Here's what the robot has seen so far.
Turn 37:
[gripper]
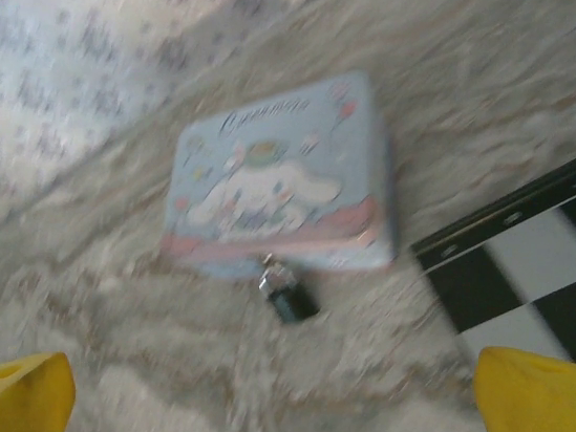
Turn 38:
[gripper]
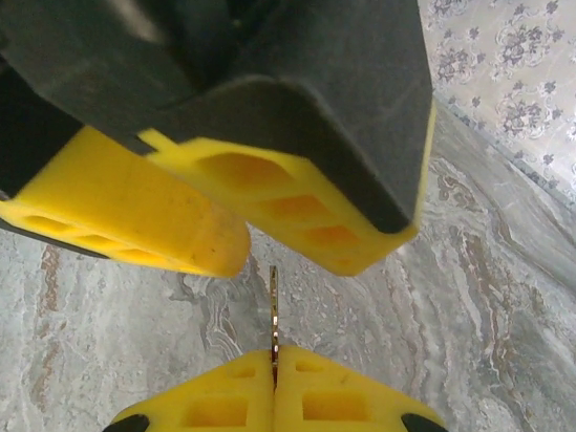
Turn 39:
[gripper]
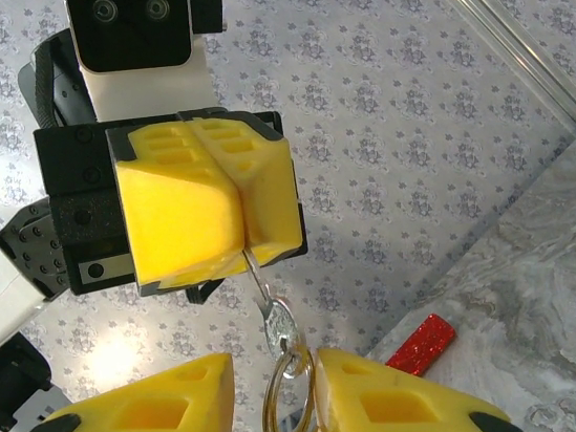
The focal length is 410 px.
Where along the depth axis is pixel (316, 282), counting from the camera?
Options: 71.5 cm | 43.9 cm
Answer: 71.5 cm
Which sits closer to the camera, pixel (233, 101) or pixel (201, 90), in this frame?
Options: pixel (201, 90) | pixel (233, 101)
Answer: pixel (201, 90)
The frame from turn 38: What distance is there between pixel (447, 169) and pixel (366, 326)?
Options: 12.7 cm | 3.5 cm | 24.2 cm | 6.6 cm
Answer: 24.2 cm
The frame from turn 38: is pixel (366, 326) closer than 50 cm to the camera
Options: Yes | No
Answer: Yes
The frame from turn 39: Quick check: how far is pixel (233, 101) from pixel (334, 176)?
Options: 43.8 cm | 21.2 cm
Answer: 21.2 cm
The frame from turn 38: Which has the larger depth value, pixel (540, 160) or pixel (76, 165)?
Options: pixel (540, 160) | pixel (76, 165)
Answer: pixel (540, 160)
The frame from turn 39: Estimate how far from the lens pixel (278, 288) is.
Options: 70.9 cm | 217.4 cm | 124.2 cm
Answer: 70.9 cm
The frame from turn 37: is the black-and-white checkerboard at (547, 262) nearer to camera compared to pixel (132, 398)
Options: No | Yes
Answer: Yes
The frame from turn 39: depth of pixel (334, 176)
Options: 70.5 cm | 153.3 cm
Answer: 70.5 cm
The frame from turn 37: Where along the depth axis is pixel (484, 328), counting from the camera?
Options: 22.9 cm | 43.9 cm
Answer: 22.9 cm
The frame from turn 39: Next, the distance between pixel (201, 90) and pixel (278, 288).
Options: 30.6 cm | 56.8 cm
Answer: 56.8 cm
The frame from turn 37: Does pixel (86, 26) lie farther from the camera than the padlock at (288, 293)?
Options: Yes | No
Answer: Yes
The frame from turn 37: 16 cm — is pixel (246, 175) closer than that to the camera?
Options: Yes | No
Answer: No
